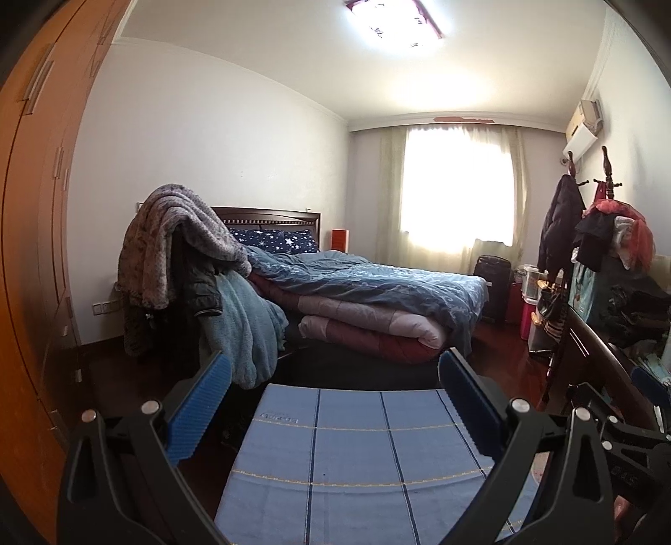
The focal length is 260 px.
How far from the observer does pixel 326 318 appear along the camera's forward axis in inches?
37.98

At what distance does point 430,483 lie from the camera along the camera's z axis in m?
0.333

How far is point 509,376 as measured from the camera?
4.864 feet

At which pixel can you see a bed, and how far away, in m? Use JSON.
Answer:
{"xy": [378, 294], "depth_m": 0.873}

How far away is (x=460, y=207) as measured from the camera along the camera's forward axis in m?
2.898

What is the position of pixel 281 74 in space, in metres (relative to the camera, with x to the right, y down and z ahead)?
(-0.590, -2.200, 2.093)

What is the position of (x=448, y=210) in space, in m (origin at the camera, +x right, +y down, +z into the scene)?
(1.435, -0.872, 2.995)

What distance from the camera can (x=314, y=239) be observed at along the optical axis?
3.199m

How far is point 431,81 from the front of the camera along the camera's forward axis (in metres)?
1.987

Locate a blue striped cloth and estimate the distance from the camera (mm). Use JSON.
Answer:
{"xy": [356, 461], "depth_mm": 402}

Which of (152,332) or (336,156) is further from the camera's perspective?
(336,156)

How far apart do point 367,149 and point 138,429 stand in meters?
3.982

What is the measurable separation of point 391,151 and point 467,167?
1.102 metres

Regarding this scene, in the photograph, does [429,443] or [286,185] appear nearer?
[429,443]

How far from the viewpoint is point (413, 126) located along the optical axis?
304.3 centimetres

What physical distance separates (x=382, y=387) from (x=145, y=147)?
7.271ft

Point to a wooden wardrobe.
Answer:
[30,252]

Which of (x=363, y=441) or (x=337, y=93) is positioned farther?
(x=337, y=93)

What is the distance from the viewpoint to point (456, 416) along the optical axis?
524 millimetres

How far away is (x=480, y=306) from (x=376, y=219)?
2308 mm
